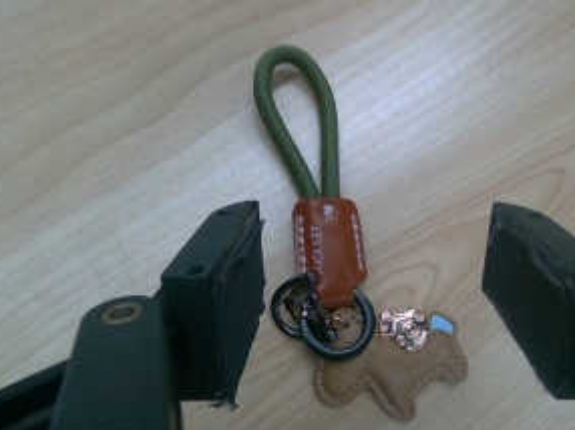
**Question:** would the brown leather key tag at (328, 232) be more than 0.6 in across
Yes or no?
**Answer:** Yes.

